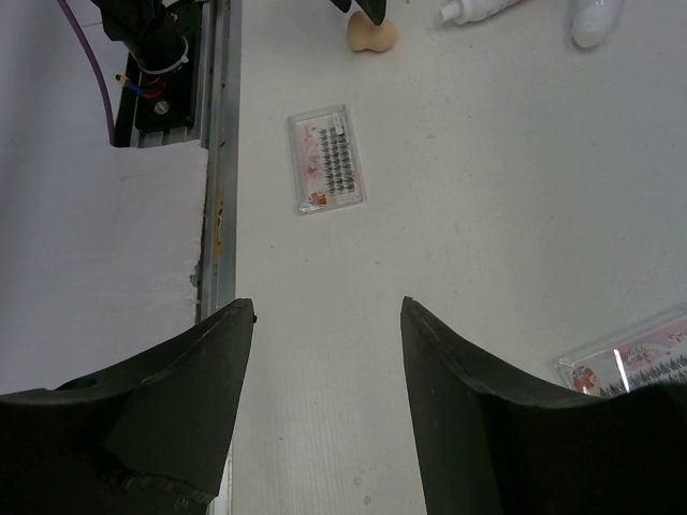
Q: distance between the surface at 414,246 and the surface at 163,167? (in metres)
0.289 metres

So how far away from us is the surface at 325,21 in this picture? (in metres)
0.505 metres

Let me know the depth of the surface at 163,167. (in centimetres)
46.1 centimetres

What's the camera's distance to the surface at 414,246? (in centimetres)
38.1 centimetres

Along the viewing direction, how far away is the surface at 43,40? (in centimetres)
58.5 centimetres

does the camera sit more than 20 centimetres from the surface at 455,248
yes

